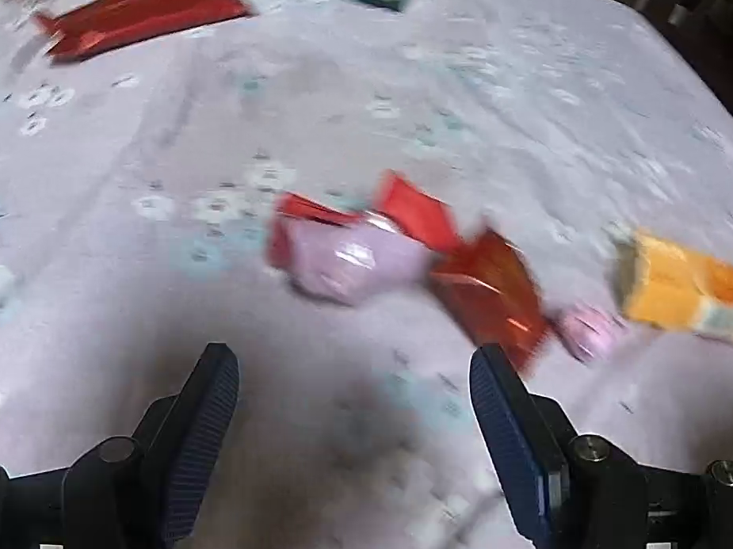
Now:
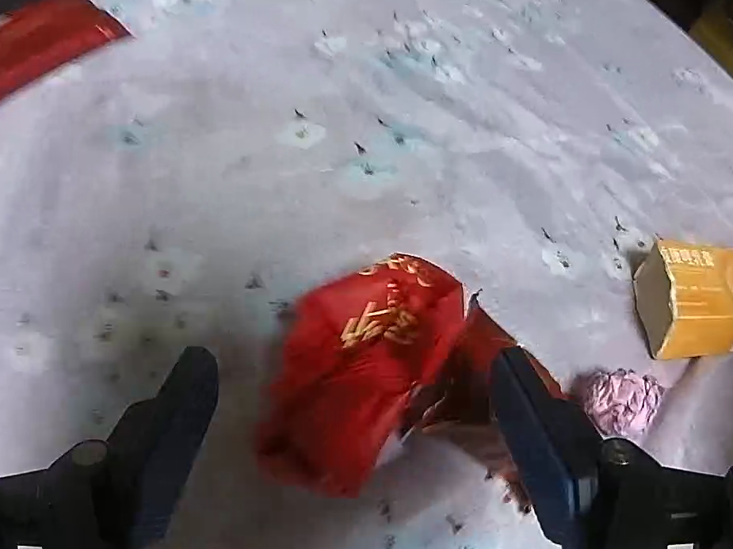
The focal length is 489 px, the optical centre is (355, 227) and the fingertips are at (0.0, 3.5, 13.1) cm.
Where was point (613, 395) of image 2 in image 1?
[584, 320]
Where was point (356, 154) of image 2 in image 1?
[419, 130]
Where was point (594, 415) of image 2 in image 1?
[567, 330]
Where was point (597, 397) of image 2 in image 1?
[571, 317]
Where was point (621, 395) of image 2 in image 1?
[591, 322]
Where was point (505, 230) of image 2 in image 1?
[520, 202]
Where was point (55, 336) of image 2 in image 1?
[176, 199]
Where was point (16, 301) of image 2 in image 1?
[145, 173]
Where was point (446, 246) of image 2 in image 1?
[474, 202]
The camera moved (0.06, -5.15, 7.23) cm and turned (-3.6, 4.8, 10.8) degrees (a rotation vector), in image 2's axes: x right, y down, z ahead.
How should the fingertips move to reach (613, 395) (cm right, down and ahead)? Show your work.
Match in image 1: (584, 320)
Lens distortion: too large to triangulate
Depth ≈ 15.5 cm
Right of the camera ≈ 9.5 cm
Down from the camera ≈ 6.2 cm
Offset = (right, down, depth) − fingertips = (9.5, 6.2, 15.5) − (0.0, 3.5, 13.1) = (9.5, 2.7, 2.4) cm
Would closing now pinch that exact spot? no
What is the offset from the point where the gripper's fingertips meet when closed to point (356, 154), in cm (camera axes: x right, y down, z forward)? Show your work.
Match in image 1: (419, 130)
Lens distortion: small
Corrected for the turn = (419, 130) rotated by (3.6, -4.8, -10.8) degrees = (356, 92)
Disparity in y = 92 − 154 = -62 px
Pixels from centre = 92 − 227 = -135 px
Depth = (focal length × move down − pixels from centre × move ahead) / disparity = (489 × (-5.15) − (-135) × 7.23) / (-62) = (-2518.35 − (-976.05)) / (-62) = -1542.3 / (-62) = 24.9 cm
Right of the camera = (x − centre x) × depth / focal length = (356 − 355) × 24.9 / 489 = 0.1 cm
Down from the camera = (y − centre y) × depth / focal length = (154 − 227) × 24.9 / 489 = -3.7 cm
Offset = (right, down, depth) − fingertips = (0.1, -3.7, 24.9) − (0.0, 3.5, 13.1) = (0.1, -7.2, 11.8) cm
Would closing now pinch that exact spot? no
